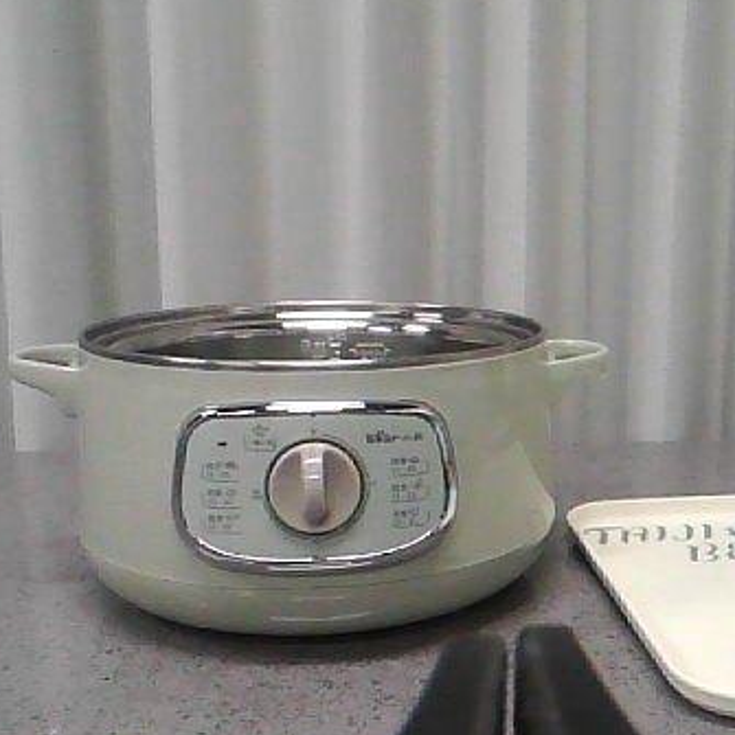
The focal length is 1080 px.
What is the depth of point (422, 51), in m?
0.848
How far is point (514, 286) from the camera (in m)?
0.873
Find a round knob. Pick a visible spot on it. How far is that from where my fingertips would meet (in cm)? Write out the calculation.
Where the fingertips would meet: at (503, 702), depth: about 12.0 cm
Round knob: at (317, 488), depth: about 44.2 cm
Ahead = object depth - fingertip depth = 44.2 - 12.0 = 32.2 cm
Right of the fingertips: about -7.5 cm
Down from the fingertips: about -0.7 cm
Total distance = sqrt(ahead^2 + right^2 + down^2) = sqrt(32.2^2 + (-7.5)^2 + (-0.7)^2) = 33.1 cm
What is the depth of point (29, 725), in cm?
42.9
